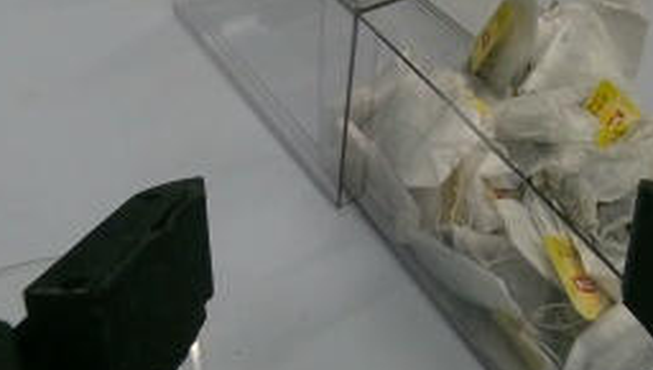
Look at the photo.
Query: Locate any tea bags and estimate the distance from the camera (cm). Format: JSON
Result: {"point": [539, 164], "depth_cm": 21.2}
